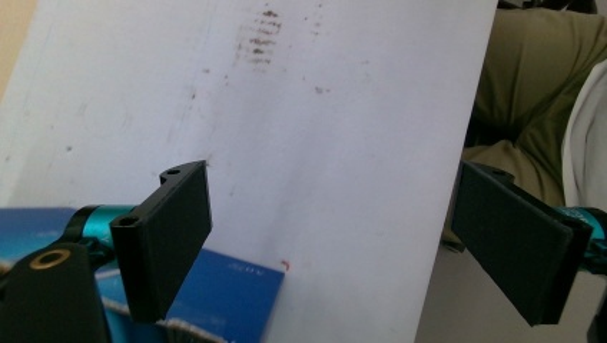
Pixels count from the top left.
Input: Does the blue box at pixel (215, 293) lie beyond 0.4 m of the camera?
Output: Nope.
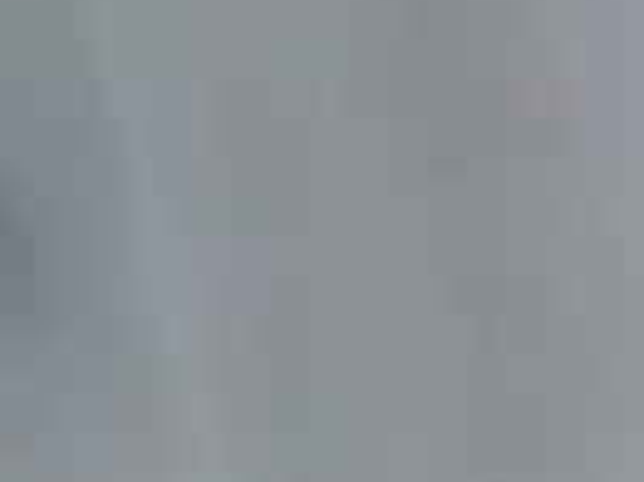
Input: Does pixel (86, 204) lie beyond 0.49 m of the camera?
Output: Nope.
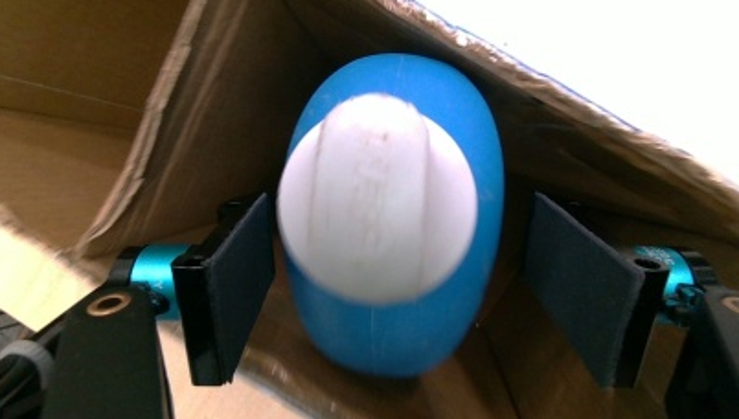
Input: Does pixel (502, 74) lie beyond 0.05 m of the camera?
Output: Yep.
